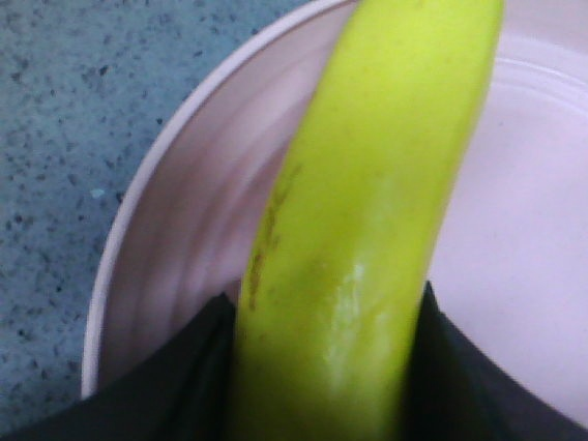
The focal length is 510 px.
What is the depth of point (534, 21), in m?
0.146
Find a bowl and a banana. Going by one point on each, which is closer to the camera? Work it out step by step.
Bowl: pixel (546, 271), depth ≈ 14.7 cm
Banana: pixel (334, 278), depth ≈ 10.1 cm
Compare the depths: 10.1 < 14.7
Closer: banana
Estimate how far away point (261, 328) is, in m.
0.103
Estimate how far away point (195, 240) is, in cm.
12.9
